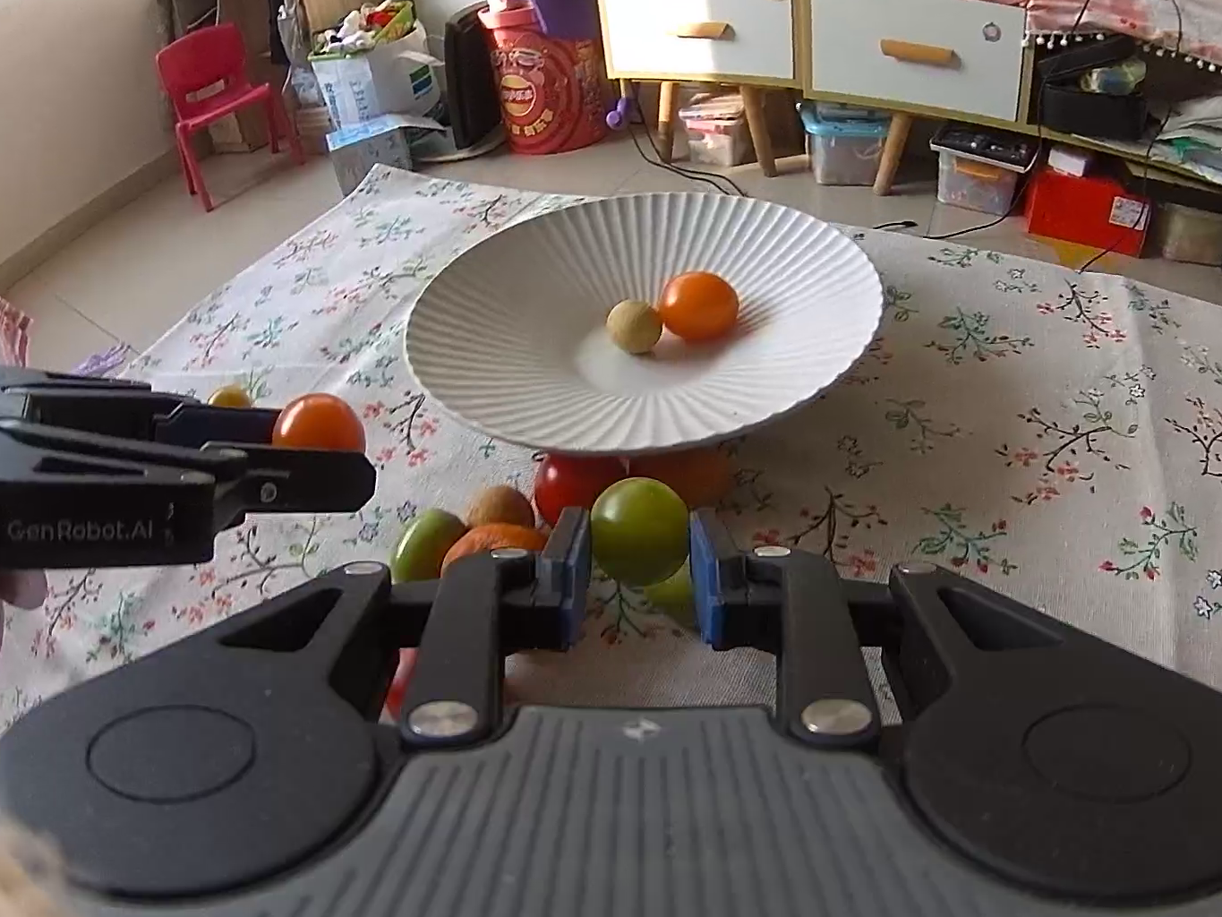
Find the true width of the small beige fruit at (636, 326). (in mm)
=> Looks like 25 millimetres.
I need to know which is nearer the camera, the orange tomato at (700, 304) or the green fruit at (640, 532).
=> That would be the green fruit.
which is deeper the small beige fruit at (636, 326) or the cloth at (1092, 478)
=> Probably the small beige fruit.
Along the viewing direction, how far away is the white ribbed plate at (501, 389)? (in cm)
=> About 27.0 centimetres from the camera.
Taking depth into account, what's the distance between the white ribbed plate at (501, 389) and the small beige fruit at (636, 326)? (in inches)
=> Roughly 2.6 inches in a straight line.
